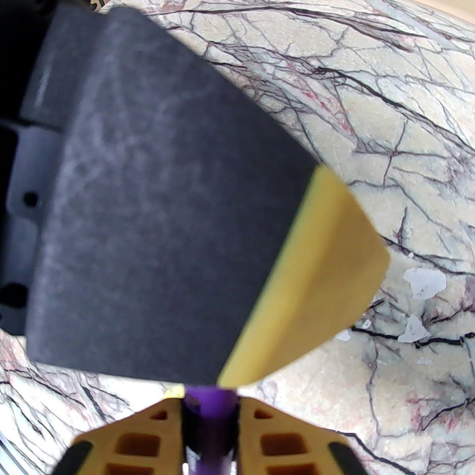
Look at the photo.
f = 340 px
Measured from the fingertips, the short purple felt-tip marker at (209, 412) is 15 millimeters away.
